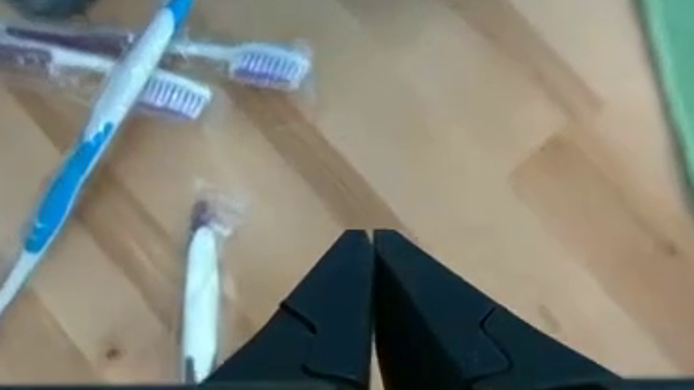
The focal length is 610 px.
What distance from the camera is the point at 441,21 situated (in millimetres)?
263

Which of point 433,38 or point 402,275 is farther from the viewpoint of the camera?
point 433,38

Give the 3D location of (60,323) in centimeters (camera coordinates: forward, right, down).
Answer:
(24.2, -11.5, 5.1)

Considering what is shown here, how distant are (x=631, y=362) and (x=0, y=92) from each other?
28.3cm

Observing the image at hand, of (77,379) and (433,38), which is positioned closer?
(77,379)

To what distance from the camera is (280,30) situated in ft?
0.845

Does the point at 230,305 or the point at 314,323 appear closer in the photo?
the point at 314,323

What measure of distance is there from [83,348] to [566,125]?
0.219 metres

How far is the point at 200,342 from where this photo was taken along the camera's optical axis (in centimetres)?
23.6

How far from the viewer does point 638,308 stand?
10.05 inches

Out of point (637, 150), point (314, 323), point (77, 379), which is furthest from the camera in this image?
point (637, 150)

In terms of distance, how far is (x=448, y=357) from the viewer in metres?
0.064

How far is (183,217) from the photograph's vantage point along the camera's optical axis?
24.9 cm

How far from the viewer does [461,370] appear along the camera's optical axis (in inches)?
2.43

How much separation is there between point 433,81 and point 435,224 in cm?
6.1

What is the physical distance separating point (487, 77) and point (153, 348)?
178 millimetres

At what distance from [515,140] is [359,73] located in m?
0.072

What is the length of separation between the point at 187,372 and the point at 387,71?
146 millimetres

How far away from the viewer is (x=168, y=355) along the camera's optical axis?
243 millimetres

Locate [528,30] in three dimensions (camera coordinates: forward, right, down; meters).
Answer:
(0.265, 0.079, -0.072)

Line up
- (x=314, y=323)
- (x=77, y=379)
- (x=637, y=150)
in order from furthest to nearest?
(x=637, y=150)
(x=77, y=379)
(x=314, y=323)

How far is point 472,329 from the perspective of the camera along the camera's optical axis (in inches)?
2.76

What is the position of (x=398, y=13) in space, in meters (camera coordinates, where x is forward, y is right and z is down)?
(0.262, 0.022, -0.079)
